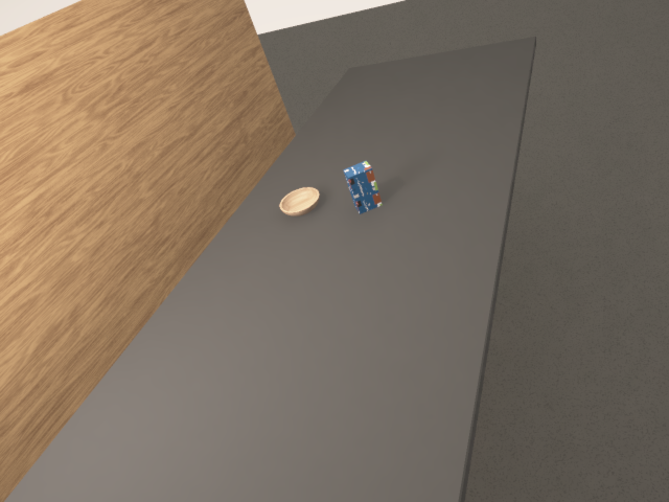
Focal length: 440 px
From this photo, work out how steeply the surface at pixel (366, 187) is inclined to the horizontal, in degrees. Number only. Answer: 90
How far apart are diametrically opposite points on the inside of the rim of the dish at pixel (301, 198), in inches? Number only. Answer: 3.2
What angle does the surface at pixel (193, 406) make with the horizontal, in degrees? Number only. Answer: 0
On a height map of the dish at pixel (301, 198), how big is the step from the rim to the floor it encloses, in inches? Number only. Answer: 0.7
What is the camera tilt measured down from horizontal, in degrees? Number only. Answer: 38
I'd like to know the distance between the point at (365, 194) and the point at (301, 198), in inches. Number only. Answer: 7.3
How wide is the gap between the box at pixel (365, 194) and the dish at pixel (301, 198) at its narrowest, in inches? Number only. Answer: 3.1
